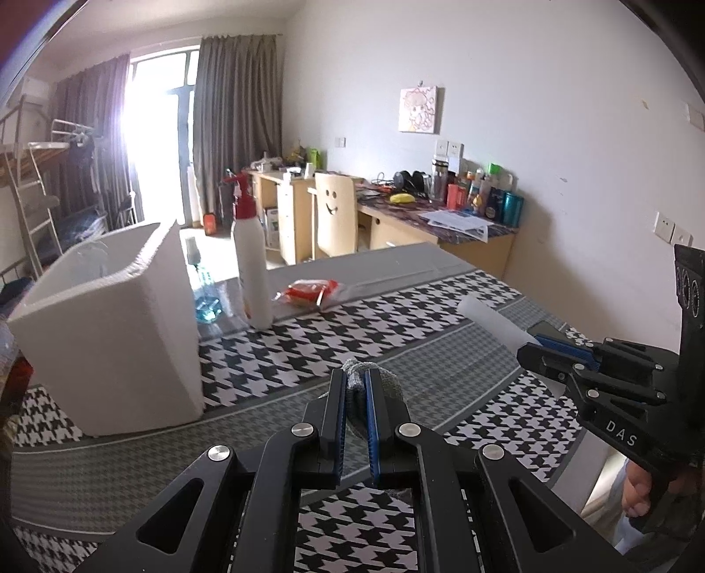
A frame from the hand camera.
From this vantage point, how far off is the red snack packet @ [309, 292]?
1) 63 centimeters 2) 39 centimeters
Answer: 2
How far are the bench @ [282, 362] and the grey sock @ [355, 395] from each other?
1) 12 centimeters 2) 21 centimeters
Answer: 2
How far off is the grey sock @ [355, 395] from whoever took this picture?
1) 11 centimeters 2) 23 centimeters
Answer: 1
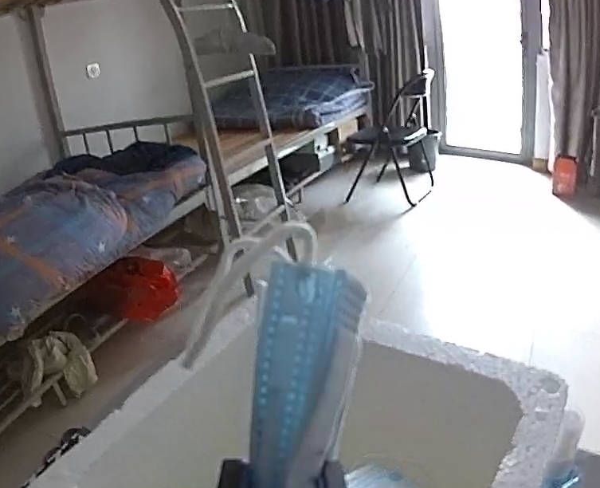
From this vantage point, how far off is the surface at [426, 156]?
1) 3232 centimeters 2) 683 centimeters 3) 314 centimeters 4) 1485 centimeters
Answer: 3
How far are the blue face mask @ [307, 366] and the open white foam box @ [534, 444] from each other?
1) 11 centimeters 2) 26 centimeters 3) 17 centimeters
Answer: 1
How far off is the open white foam box @ [534, 444] from whoever took this picture?
1) 31 centimeters 2) 63 centimeters 3) 16 centimeters 4) 8 centimeters
Answer: 3
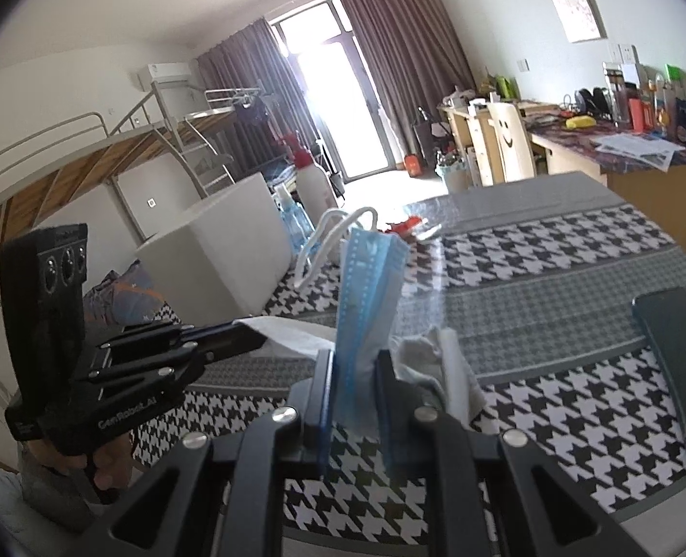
From this vantage point, how far off is the upright blue face mask @ [370, 301]?
1) 11 centimeters 2) 7 centimeters
Answer: 1
How far are the surface at [375, 102] and the upright blue face mask @ [370, 301] from each other?
1) 394 centimeters 2) 244 centimeters 3) 635 centimeters
Answer: 1
How far off is the surface at [572, 90] from whoever took this picture?
1) 25 centimeters 2) 12 centimeters 3) 97 centimeters 4) 49 centimeters
Answer: 3
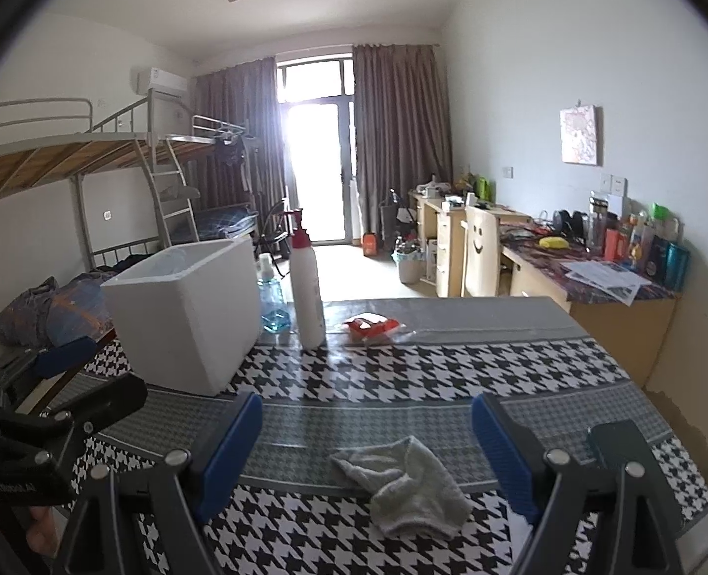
From this vantage point, how far off is the grey cloth @ [405, 486]?
1) 10 centimeters 2) 20 centimeters
Answer: 2
How far are the surface at [438, 283] and the grey cloth @ [405, 486] from each other?
1) 210 centimeters 2) 305 centimeters
Answer: 1
How far off is the houndstooth tablecloth @ [415, 372] from whoever took this picture?
1) 9 centimeters 2) 18 centimeters 3) 4 centimeters 4) 37 centimeters
Answer: 4
